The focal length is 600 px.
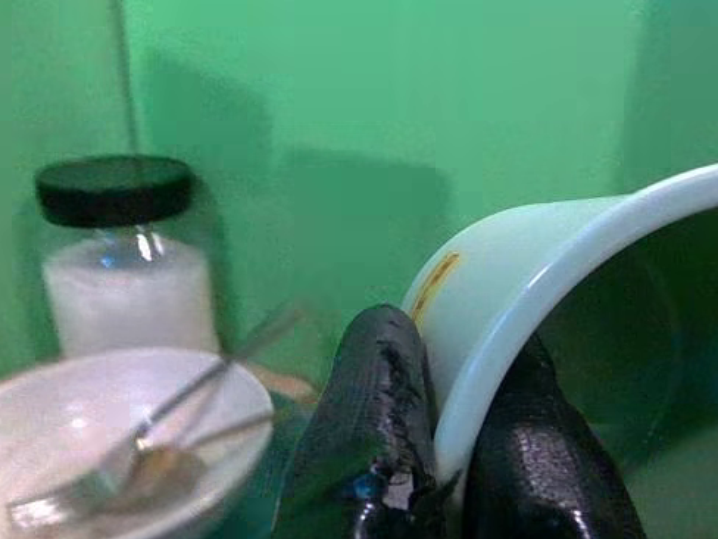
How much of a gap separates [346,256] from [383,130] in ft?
0.279

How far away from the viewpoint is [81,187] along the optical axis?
362mm

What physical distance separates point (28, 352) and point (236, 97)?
23.7 cm

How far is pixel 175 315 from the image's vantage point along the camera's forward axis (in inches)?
15.79

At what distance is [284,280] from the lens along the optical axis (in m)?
0.419

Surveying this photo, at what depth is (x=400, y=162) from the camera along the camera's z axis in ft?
1.129

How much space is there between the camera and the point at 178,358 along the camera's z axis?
0.354m

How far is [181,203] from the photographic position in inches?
15.24

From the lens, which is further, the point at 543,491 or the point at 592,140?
the point at 592,140

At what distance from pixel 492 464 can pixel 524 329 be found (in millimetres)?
15

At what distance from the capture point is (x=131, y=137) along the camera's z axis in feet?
1.517

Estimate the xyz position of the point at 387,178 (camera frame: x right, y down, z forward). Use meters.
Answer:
(0.017, -0.053, 0.352)

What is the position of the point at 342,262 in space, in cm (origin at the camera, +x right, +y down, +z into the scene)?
(-1.0, -0.4, 38.7)

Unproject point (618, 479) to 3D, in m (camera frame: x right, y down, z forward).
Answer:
(0.027, 0.022, 0.060)

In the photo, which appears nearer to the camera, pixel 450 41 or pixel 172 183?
pixel 450 41

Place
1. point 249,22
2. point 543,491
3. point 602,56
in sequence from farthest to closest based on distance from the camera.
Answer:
point 249,22
point 602,56
point 543,491

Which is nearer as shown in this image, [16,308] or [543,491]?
[543,491]

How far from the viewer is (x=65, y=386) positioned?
13.23 inches

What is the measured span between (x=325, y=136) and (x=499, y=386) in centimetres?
31.6

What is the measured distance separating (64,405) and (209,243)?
0.142 metres

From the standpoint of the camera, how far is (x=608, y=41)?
10.40 inches

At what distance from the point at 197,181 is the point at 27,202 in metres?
0.114

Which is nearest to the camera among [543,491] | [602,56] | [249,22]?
[543,491]
